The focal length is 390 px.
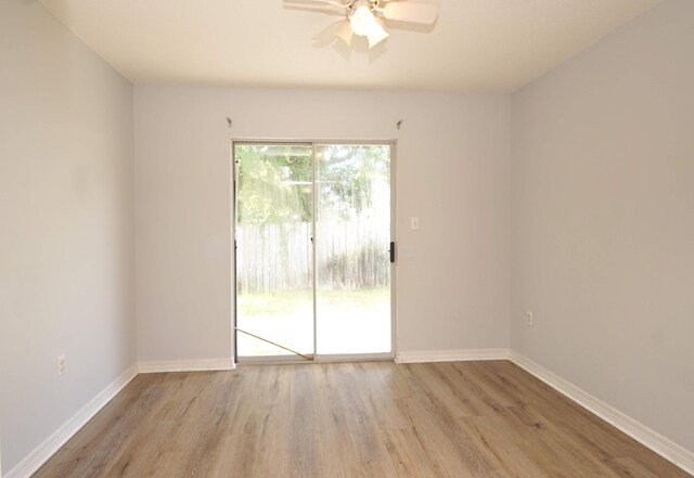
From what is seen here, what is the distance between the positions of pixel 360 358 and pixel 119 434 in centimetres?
200

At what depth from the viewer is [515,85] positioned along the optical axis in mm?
3490

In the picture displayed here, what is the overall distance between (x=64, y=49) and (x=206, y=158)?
126 cm

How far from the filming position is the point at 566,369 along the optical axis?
2973 mm

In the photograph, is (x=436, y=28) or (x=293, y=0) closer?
(x=293, y=0)

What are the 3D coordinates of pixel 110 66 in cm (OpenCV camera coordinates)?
(-181, -131, 300)

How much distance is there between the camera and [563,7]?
2256mm

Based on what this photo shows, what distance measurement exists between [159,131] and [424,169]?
7.82 feet

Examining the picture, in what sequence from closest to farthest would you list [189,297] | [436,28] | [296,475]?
[296,475] → [436,28] → [189,297]

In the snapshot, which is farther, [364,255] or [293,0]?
[364,255]

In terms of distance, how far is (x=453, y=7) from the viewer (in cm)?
224

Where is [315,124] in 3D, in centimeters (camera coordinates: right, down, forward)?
(-29, -104, 357)

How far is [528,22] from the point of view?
7.95 feet

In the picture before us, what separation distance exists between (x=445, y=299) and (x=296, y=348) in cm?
148

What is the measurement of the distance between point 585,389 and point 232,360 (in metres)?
2.81

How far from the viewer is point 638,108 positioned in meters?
2.34

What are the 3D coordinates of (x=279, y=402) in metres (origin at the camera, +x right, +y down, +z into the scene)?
(-0.49, 1.18, 2.84)

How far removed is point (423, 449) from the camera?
2.24 m

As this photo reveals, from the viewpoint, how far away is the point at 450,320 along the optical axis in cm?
372

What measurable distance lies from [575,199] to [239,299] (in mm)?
2917

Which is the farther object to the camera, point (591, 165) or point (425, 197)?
point (425, 197)

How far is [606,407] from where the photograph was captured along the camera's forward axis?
101 inches

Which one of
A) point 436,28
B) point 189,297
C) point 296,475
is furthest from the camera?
point 189,297
